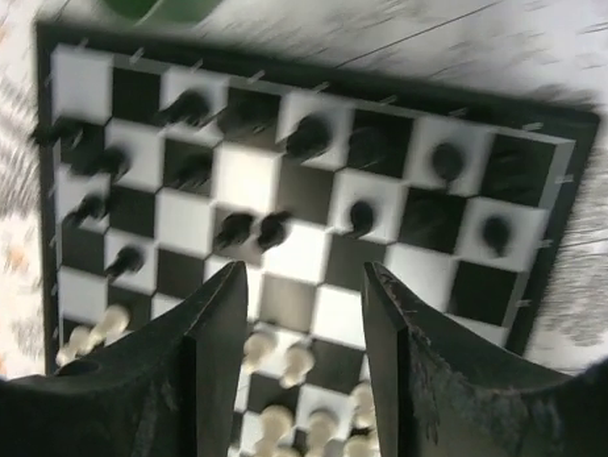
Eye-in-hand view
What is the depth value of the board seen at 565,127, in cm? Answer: I'd estimate 21.8 cm.
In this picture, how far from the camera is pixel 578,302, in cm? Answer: It's about 25.9 cm away.
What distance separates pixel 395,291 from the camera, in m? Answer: 0.118 m or so.
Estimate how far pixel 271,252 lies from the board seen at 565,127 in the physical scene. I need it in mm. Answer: I'd say 151 mm.
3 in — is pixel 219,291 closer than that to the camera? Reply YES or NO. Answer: NO
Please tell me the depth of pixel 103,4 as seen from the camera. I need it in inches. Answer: Its depth is about 8.1 in.
